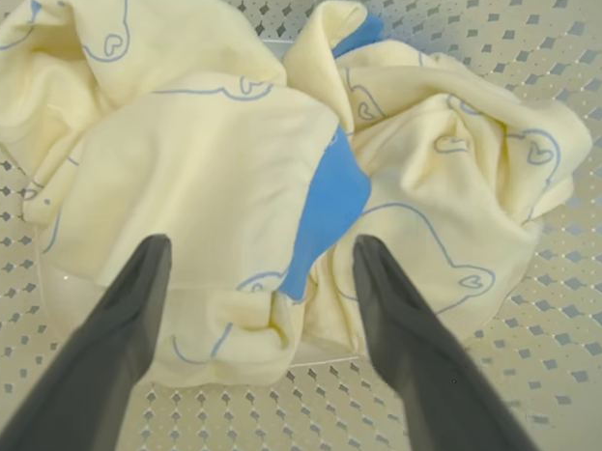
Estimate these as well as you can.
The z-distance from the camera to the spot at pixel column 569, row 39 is 20 cm.
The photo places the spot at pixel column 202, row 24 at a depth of 20 cm.
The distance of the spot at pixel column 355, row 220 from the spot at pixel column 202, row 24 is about 11 cm.
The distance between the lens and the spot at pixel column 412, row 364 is 8 cm.
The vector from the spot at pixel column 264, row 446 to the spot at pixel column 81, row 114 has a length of 16 cm.
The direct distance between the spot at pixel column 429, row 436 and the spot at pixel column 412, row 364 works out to 1 cm.
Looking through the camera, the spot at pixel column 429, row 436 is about 7 cm away.
